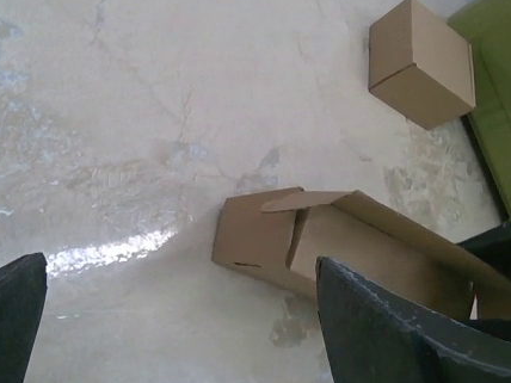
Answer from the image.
1. The box @ (x=263, y=239) is the target. Which way does the cube @ (x=423, y=61) have to move in the image to reach it, right or left?
left
2. To reach the box @ (x=263, y=239), which vertical direction in the picture must the cube @ (x=423, y=61) travel?
down
3. To get the cube @ (x=423, y=61) over to the box @ (x=263, y=239), would it have to move closer to the camera or farther from the camera?
closer
4. Would a finger opening of 30 centimetres be too small for the cube @ (x=423, y=61)? (yes/no)
no
